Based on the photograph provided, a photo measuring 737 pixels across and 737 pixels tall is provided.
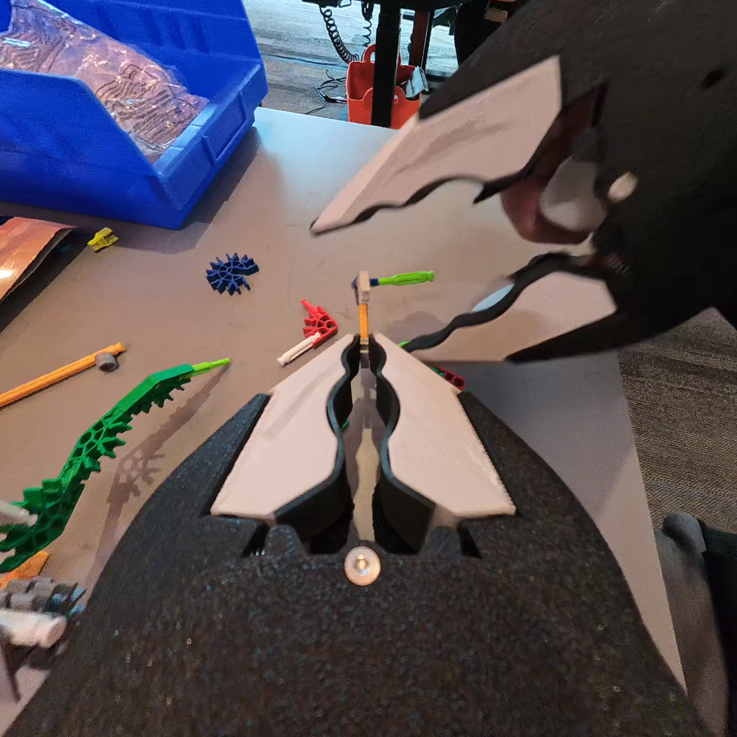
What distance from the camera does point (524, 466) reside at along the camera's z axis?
7.3 cm

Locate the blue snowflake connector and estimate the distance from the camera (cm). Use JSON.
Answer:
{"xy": [231, 273], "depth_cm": 23.5}

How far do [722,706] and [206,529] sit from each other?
1.142 ft

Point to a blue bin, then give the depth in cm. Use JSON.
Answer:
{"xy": [119, 159], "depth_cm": 20.2}

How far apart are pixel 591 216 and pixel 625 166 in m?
0.030

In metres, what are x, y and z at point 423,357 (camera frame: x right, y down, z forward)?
(0.026, -0.005, 0.149)

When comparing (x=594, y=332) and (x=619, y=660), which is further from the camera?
(x=594, y=332)

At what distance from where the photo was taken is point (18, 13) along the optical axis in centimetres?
26.2

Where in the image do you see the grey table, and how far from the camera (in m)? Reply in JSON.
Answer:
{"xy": [279, 179], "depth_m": 0.301}

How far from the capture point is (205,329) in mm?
215

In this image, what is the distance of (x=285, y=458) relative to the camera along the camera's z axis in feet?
0.245

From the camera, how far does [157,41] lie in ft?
0.986

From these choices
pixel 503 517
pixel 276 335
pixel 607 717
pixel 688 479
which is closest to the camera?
pixel 607 717

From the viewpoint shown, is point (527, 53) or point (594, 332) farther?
point (594, 332)

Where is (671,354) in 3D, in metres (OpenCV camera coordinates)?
(1.088, -0.049, 1.111)

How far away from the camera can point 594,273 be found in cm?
10.9

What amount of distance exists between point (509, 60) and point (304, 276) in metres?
0.181

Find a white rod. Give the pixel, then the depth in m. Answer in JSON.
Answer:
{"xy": [298, 350], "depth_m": 0.205}

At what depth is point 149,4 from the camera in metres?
0.282

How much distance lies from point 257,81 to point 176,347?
28.5cm

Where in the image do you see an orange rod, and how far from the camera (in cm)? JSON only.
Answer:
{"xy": [60, 372], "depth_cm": 18.8}

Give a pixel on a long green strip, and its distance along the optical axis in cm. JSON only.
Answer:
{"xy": [99, 438], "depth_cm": 14.3}

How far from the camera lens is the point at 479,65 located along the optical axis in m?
0.092
